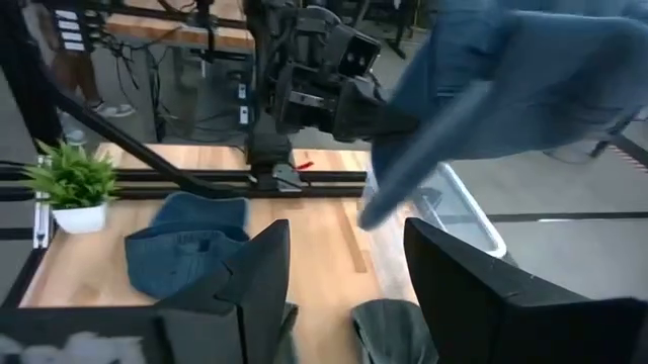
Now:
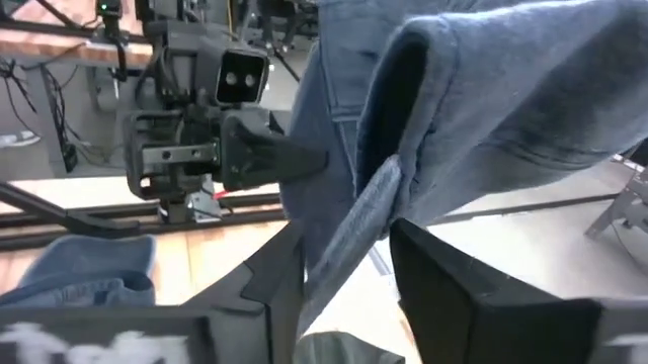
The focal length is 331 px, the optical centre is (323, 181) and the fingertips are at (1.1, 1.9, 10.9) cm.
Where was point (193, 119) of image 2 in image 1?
[315, 83]
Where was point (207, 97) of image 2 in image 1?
[331, 67]
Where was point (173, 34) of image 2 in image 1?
[301, 19]
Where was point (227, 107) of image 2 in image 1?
[343, 77]
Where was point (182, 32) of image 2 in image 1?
[308, 17]
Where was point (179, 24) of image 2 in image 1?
[305, 11]
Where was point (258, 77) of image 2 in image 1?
[368, 60]
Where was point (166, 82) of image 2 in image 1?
[292, 54]
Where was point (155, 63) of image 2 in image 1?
[283, 40]
